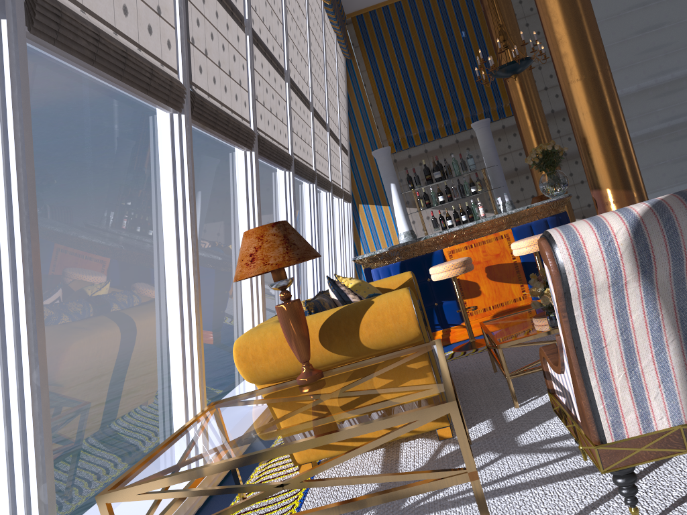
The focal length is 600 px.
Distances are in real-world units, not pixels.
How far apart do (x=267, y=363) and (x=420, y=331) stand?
2.62 feet

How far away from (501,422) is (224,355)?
20.2 m

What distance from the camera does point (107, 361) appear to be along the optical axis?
19756 millimetres

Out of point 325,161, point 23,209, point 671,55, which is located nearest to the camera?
point 23,209

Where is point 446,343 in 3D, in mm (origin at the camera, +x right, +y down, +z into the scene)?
(866, 767, 5712)

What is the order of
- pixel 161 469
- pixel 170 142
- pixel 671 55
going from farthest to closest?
pixel 671 55
pixel 161 469
pixel 170 142

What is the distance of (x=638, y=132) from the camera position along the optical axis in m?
11.7

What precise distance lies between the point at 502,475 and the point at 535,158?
4.10 m

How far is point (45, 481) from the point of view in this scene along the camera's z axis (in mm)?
2035

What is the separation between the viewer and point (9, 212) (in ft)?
6.47

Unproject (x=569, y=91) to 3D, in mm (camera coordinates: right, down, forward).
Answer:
(2136, -1730, 5972)

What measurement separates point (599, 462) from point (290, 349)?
1.64 m

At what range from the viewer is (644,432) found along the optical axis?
5.83 feet

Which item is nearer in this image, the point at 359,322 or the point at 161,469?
the point at 359,322

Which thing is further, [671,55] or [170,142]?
[671,55]

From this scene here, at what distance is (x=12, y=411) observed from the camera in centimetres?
199

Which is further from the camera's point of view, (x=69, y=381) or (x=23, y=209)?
(x=69, y=381)

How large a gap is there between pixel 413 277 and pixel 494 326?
1.00 metres

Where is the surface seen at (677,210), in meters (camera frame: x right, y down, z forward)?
(0.88, -0.15, 1.64)

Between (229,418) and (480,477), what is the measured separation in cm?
136

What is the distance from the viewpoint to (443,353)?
8.53ft

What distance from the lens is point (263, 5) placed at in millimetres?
5528

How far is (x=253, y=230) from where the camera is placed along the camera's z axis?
2796 millimetres
